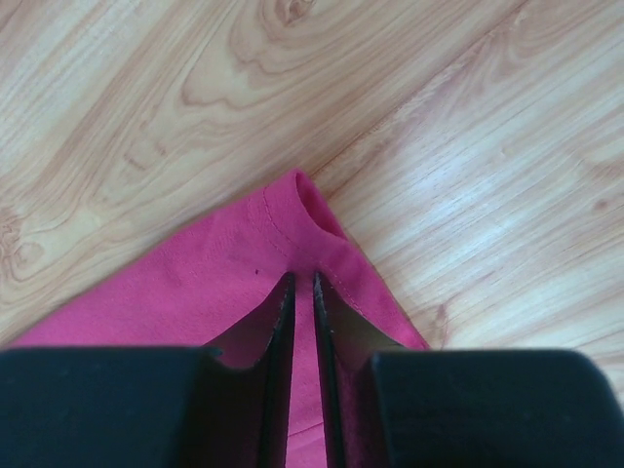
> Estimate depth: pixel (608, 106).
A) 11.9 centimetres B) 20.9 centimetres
A
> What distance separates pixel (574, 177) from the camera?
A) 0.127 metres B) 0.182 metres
A
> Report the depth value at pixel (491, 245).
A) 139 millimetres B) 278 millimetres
A
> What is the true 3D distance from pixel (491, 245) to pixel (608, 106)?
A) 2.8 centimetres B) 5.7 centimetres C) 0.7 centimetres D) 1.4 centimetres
B
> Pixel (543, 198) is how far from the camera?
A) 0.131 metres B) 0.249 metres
A
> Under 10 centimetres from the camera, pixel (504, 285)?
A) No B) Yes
A
